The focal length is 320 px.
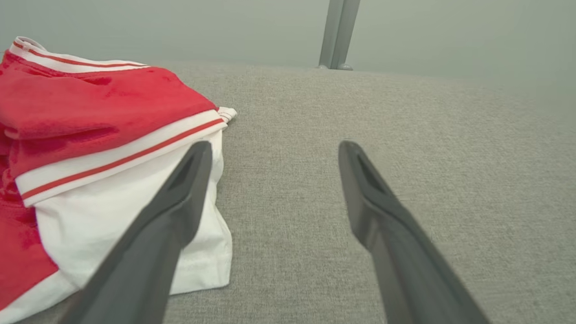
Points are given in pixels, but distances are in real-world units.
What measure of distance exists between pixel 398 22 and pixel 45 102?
29.87 inches

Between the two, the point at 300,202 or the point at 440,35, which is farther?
the point at 440,35

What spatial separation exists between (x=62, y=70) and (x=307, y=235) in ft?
0.815

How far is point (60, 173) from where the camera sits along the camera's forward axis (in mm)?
176

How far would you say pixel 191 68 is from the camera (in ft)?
1.342

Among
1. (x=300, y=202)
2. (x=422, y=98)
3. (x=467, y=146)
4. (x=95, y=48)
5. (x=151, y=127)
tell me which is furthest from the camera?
(x=95, y=48)

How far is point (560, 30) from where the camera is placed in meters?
0.790

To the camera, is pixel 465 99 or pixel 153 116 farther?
pixel 465 99

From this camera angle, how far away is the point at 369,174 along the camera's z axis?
9.3 centimetres

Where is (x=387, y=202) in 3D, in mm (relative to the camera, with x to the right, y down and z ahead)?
(25, 10, 84)

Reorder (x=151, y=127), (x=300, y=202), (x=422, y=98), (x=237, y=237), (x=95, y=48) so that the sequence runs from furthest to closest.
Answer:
(x=95, y=48)
(x=422, y=98)
(x=300, y=202)
(x=237, y=237)
(x=151, y=127)

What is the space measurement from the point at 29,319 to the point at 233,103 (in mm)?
247

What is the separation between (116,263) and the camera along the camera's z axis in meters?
0.063

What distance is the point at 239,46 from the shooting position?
2.370ft

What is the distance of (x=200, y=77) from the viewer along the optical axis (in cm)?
38.8

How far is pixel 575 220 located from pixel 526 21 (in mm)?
726

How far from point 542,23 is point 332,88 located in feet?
2.393

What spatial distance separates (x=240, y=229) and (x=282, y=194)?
4.5cm

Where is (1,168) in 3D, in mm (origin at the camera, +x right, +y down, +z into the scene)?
(-205, 6, 208)

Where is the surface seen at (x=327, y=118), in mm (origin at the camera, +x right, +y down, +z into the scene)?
(42, -46, 335)

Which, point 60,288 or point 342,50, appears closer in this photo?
point 60,288

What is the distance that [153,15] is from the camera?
650 millimetres

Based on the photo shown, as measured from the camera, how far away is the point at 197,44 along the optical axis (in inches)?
27.78
